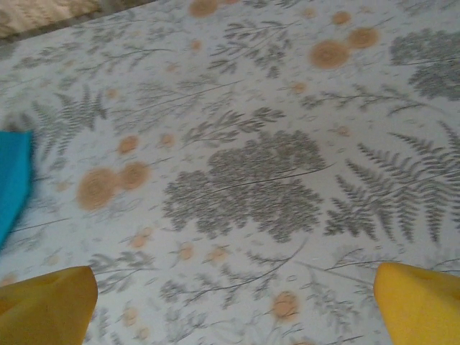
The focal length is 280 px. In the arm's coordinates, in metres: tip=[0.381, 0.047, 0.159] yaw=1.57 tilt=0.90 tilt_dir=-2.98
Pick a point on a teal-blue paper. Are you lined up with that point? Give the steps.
Teal-blue paper: pixel (15, 144)
Where the gripper would land if it went straight down: (271, 293)
Gap right in the picture ≈ -0.288 m
Gap up in the picture ≈ 0.170 m
Picture right, in the arm's axes = (cos(yaw), sin(yaw)) = (cos(1.57), sin(1.57)) = (0.001, 1.000)
Picture up, in the arm's axes = (-sin(yaw), cos(yaw)) = (-1.000, 0.001)
Move = gap right * picture right + gap up * picture up = -0.288 * (0.001, 1.000) + 0.170 * (-1.000, 0.001) = (-0.170, -0.288) m
Target = tip + move = (0.381, 0.047) + (-0.170, -0.288) = (0.211, -0.241) m
Distance to move = sqrt((-0.170)^2 + (-0.288)^2) = 0.334 m
Lined up (within 0.02 m)? 0.334 >= 0.02, so no
